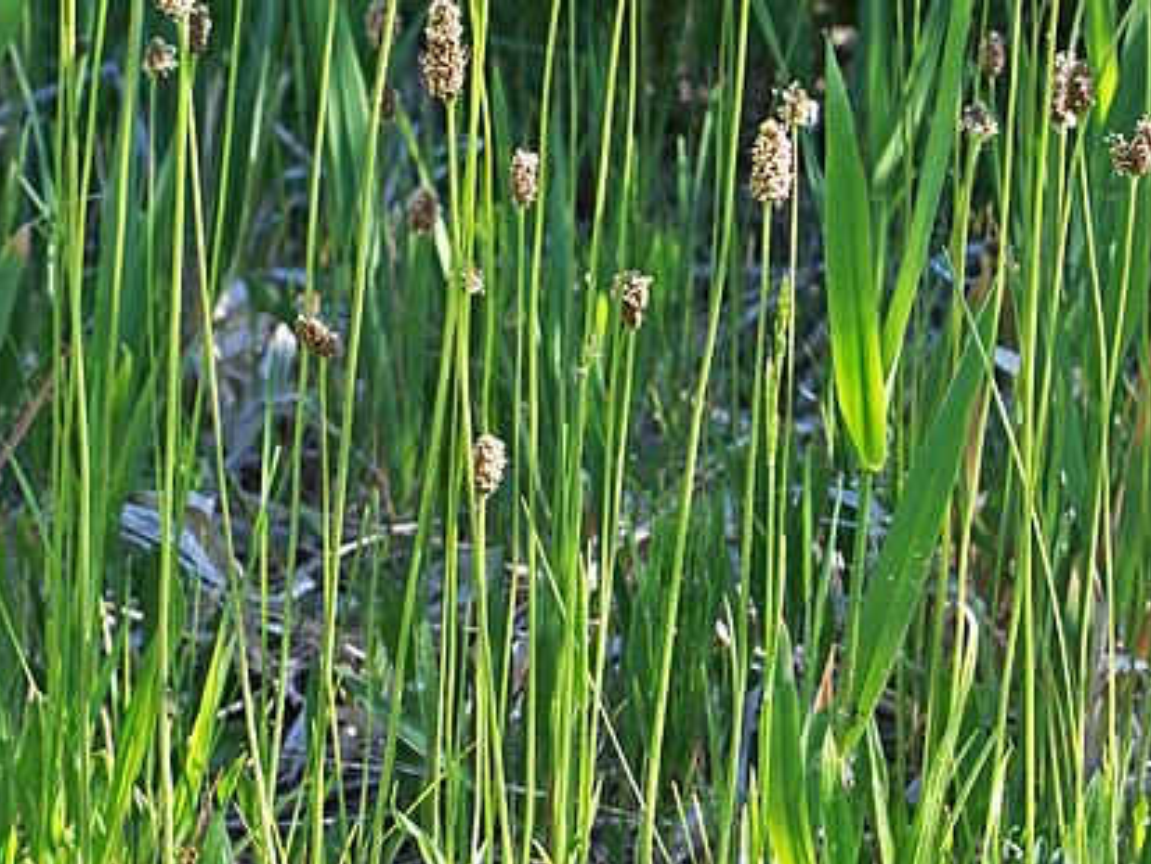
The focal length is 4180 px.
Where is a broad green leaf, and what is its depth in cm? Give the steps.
Location: (915, 536)
Endpoints: (843, 748), (987, 307)
Apparent span = √((987 - 843)² + (748 - 307)²) = 464 px
Physical span ≈ 13.5 cm
Distance from the camera = focal length × physical span / apparent span = 4180 × 13.5 / 464 = 121.6 cm
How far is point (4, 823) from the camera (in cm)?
128.7
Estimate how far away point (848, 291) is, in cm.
120.4
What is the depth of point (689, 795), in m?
1.492
